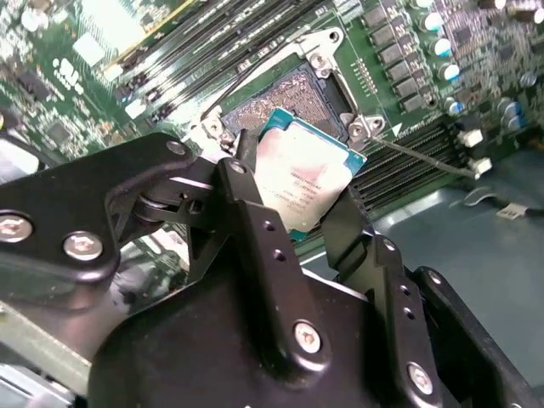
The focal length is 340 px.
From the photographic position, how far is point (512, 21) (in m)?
0.173

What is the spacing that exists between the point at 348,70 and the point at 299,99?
31mm

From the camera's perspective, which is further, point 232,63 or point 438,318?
point 232,63

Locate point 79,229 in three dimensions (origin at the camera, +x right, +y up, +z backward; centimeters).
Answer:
(-3.8, -0.5, -6.6)

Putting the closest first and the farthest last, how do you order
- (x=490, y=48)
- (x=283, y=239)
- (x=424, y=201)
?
(x=283, y=239) → (x=490, y=48) → (x=424, y=201)

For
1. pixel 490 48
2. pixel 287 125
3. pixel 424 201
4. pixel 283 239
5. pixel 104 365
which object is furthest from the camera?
pixel 424 201

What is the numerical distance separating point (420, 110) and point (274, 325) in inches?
7.01

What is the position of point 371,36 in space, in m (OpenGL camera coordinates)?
(0.053, 0.086, -0.175)

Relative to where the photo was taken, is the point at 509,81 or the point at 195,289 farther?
the point at 509,81

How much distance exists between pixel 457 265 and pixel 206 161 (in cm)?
14.3

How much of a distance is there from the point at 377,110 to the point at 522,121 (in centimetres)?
8.6

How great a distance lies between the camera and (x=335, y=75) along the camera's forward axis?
0.188 metres

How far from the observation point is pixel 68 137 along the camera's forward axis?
210mm

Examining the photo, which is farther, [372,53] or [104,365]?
[372,53]

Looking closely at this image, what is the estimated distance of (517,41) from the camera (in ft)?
0.584

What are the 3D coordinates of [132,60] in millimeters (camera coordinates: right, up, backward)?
(-74, 75, -177)

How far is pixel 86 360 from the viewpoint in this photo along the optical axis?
2.22 inches

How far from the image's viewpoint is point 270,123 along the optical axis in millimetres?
142

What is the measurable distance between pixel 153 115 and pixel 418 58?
0.154 metres

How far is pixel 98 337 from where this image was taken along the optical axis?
6.0 cm

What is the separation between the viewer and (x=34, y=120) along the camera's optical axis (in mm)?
205

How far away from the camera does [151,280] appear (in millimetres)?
283

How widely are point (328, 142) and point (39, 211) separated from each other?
111mm
